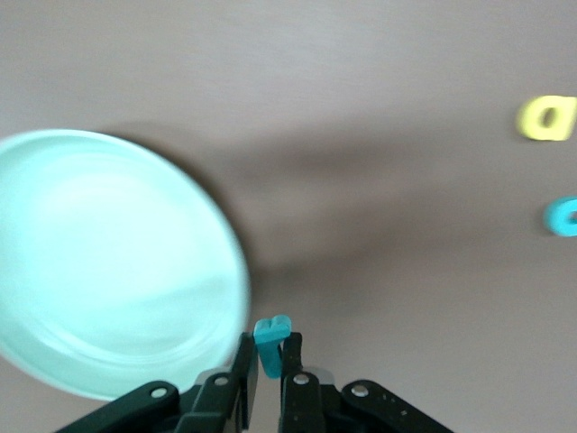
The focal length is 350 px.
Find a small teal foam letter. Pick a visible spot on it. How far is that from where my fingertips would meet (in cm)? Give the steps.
Where the fingertips would meet: at (269, 352), depth ~ 16.4 cm
Small teal foam letter: at (271, 343), depth ~ 15.3 cm
Forward = object depth - fingertip depth = 15.3 - 16.4 = -1.1 cm
Right of the fingertips ~ 0.2 cm
Down from the fingertips ~ -0.8 cm
Total distance = sqrt(forward**2 + right**2 + down**2) = sqrt((-1.1)**2 + 0.2**2 + (-0.8)**2) = 1.4 cm
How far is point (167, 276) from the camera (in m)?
0.243
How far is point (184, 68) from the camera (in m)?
0.205
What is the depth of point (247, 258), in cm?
24.3
